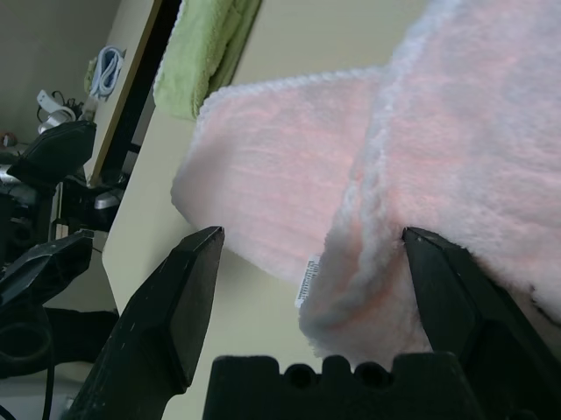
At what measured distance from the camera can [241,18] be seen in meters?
0.324

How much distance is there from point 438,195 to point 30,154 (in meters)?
0.231

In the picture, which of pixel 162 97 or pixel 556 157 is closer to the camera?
pixel 556 157

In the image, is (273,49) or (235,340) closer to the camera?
(235,340)

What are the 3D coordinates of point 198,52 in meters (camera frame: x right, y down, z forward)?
(-0.072, -0.149, 0.315)

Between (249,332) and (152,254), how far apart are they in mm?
216

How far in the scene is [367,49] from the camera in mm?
183

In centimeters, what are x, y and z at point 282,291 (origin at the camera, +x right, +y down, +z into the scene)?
(0.3, 4.3, 18.5)

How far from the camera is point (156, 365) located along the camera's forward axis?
77mm

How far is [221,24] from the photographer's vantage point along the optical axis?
1.022 feet

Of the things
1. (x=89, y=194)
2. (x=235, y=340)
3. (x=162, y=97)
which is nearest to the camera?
(x=235, y=340)

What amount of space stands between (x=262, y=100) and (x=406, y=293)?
0.164 meters

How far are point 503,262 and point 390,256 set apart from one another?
0.032 metres

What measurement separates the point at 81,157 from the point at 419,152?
0.675 feet

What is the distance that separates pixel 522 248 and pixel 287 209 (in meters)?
0.120

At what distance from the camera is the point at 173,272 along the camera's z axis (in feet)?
0.296

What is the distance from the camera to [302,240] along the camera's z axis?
0.178 meters

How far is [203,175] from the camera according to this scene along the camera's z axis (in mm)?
275

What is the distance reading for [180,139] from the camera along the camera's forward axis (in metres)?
0.402

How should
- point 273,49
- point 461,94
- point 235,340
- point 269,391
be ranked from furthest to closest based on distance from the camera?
point 273,49 → point 235,340 → point 461,94 → point 269,391

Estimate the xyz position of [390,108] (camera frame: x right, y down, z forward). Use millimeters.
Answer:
(40, -37, 121)

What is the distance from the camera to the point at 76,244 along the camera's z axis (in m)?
0.171

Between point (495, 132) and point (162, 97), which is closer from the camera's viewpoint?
point (495, 132)
